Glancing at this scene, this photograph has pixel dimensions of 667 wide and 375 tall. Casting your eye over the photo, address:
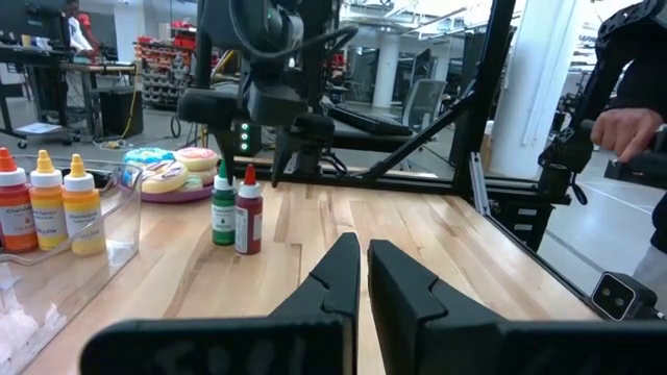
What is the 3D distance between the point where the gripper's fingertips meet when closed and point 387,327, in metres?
0.03

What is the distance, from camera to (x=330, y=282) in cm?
7.2

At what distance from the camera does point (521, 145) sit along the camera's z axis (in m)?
3.76

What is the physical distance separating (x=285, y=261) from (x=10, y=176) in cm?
32.2

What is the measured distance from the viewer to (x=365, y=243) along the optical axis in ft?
0.33

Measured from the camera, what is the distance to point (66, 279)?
1.063 ft

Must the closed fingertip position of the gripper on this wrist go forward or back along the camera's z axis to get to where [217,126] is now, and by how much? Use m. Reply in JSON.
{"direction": "forward", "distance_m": 0.278}

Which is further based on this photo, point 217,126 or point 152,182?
point 152,182

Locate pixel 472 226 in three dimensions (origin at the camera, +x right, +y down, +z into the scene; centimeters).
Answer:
(25.8, 6.8, 63.9)

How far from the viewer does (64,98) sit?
3.52 m

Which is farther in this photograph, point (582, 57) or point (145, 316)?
point (582, 57)

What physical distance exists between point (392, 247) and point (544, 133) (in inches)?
167.75

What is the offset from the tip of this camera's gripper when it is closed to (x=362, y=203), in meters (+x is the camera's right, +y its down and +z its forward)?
(0.042, 0.007, 0.581)

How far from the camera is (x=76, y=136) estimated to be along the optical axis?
353.6 cm

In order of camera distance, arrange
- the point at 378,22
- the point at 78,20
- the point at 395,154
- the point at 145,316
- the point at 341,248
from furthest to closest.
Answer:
1. the point at 378,22
2. the point at 78,20
3. the point at 395,154
4. the point at 145,316
5. the point at 341,248

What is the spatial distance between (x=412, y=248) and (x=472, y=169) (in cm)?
34.4

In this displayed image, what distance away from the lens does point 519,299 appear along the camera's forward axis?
42.6 centimetres

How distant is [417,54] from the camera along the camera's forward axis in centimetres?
458.9

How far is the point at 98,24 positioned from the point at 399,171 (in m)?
5.32

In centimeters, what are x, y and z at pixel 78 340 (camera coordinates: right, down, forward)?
(-22.7, 13.2, 29.3)

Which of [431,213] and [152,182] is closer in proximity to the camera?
[152,182]

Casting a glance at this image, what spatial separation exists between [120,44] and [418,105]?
4070mm

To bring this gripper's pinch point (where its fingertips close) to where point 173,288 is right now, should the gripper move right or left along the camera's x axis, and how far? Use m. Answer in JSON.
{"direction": "left", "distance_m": 0.192}

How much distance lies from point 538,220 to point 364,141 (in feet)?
1.86

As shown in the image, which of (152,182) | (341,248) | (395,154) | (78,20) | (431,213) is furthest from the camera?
(78,20)

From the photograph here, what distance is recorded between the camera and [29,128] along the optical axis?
344.4 centimetres

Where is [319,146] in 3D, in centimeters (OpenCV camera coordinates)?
(-3.8, -9.8, 74.8)
